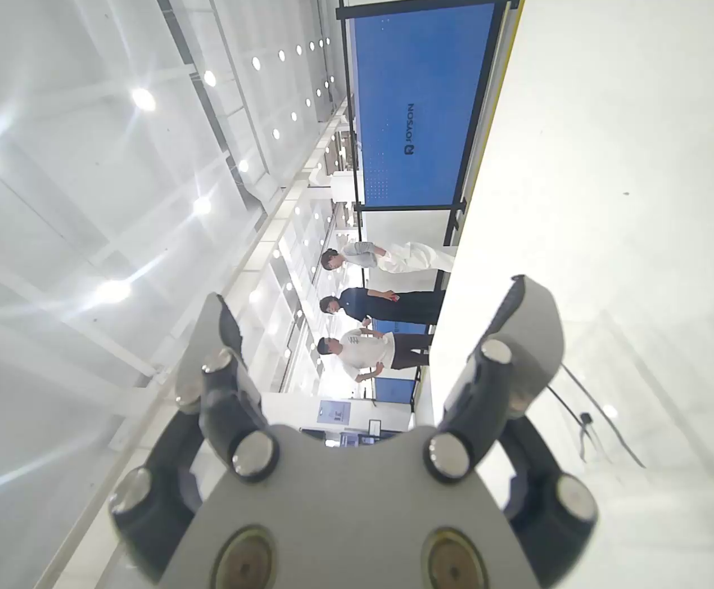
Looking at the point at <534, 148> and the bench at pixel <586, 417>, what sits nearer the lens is the bench at pixel <586, 417>.
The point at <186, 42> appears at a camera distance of 281.1 cm.
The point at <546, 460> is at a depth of 7.4 cm.
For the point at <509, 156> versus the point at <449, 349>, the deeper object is the point at <449, 349>.
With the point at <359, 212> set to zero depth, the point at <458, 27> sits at -111.4 cm.
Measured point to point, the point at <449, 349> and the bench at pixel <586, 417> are 42.4 cm apart.
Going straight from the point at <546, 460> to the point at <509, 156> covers 34.6 cm.
